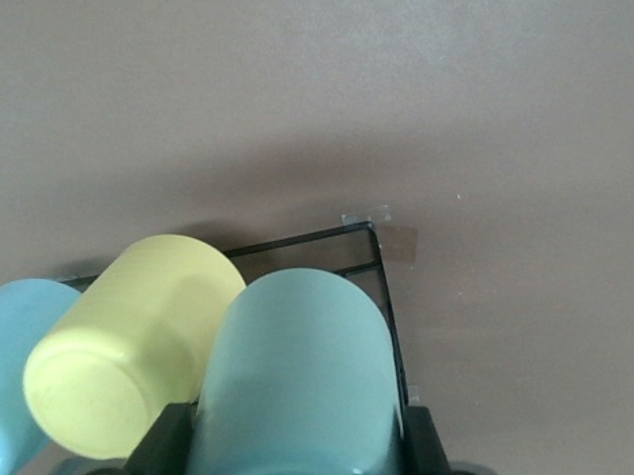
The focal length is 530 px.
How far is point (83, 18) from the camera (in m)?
0.303
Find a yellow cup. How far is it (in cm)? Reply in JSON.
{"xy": [124, 355], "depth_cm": 19.3}
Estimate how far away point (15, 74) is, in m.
0.313
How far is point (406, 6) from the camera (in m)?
0.298
